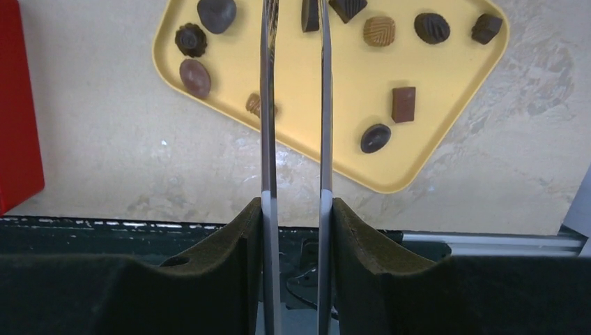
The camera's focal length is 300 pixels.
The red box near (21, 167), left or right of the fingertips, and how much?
About 27.0 centimeters to the left, I think.
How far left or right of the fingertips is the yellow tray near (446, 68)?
About 15.6 centimeters to the right.
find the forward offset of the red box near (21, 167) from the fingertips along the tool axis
Estimated 10.3 centimeters.
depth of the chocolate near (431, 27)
Looks like 29.0 centimeters.
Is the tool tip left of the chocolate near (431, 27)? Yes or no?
Yes
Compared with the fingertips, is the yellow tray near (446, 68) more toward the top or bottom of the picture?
The yellow tray near (446, 68) is closer to the top edge than the fingertips.
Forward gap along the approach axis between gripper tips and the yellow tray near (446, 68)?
Around 20.5 centimeters forward.
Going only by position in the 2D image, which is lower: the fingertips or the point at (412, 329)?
The point at (412, 329) is lower in the 2D image.
